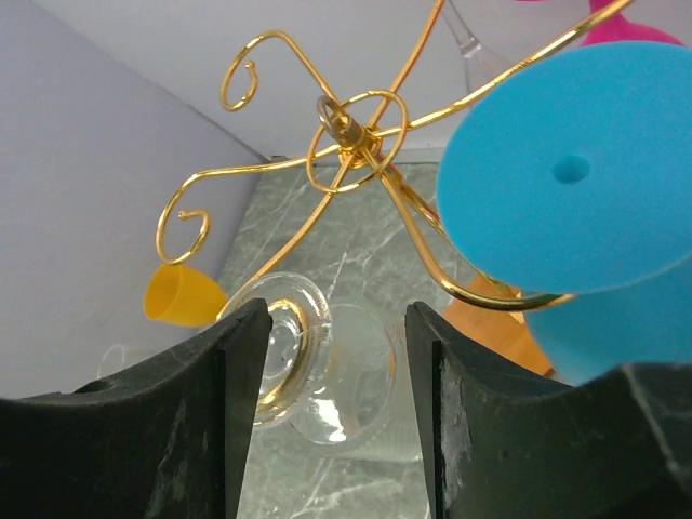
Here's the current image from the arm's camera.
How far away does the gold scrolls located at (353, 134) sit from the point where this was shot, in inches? 7.6 inches.
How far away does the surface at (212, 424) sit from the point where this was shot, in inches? 3.4 inches.
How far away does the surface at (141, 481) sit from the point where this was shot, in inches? 2.4 inches.
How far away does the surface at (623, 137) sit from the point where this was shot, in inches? 4.2 inches.
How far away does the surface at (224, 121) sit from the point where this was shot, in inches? 30.0 inches.
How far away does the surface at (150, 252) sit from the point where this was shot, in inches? 28.2 inches.
